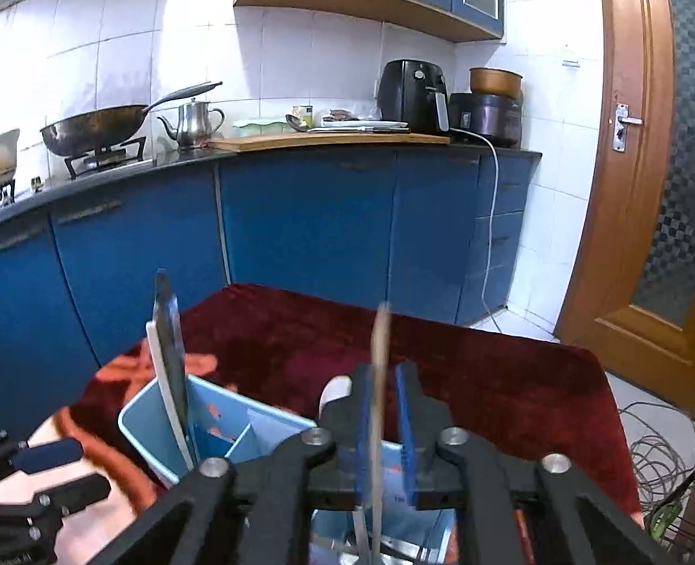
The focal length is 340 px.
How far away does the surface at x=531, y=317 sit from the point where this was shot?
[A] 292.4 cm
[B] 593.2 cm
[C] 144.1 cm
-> [C]
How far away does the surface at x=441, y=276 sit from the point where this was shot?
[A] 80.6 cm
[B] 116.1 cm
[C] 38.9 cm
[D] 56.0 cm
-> [B]
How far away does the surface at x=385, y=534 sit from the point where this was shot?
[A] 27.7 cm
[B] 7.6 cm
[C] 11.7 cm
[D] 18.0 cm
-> [D]
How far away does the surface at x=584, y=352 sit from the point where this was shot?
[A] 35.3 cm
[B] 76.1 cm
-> [A]
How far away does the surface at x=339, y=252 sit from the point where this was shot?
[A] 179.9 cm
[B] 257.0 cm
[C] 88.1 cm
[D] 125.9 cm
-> [C]
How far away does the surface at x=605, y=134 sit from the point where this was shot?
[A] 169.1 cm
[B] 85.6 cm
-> [B]
